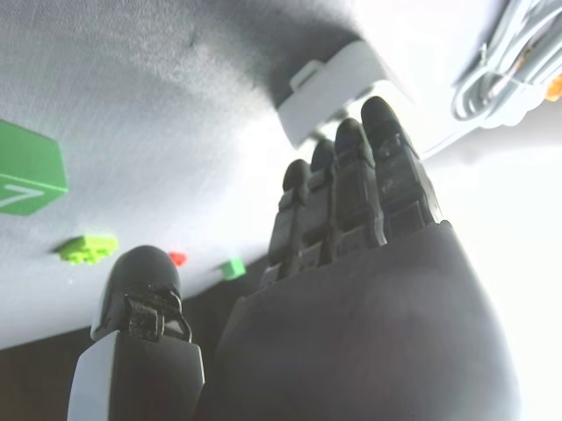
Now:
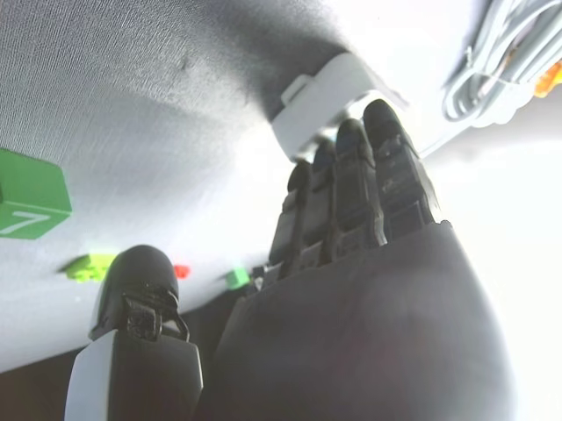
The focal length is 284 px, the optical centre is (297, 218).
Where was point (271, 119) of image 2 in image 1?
[278, 106]
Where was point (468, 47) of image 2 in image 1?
[483, 44]
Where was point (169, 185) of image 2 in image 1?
[170, 169]
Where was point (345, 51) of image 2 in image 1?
[359, 39]
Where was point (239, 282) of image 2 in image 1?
[235, 273]
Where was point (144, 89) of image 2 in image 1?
[149, 64]
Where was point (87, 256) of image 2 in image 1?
[81, 238]
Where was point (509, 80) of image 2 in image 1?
[523, 80]
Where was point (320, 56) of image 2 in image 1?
[334, 42]
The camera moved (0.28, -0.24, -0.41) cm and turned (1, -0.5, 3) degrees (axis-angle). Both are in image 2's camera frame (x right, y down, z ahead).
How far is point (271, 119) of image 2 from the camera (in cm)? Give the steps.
Match in image 1: (278, 106)
Lens distortion: small
With the camera's turn undone = (278, 106) rotated by (-1, 0.5, -3) degrees = (275, 113)
Shift in y = 113 - 119 = -6 px, too small to triangulate
Estimated depth ≈ 18.0 cm
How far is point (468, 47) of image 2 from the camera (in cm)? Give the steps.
Match in image 1: (483, 44)
Lens distortion: small
With the camera's turn undone = (483, 44) rotated by (-1, 0.5, -3) degrees = (475, 40)
Shift in x = 475 - 468 = 7 px, too small to triangulate
Estimated depth ≈ 20.5 cm
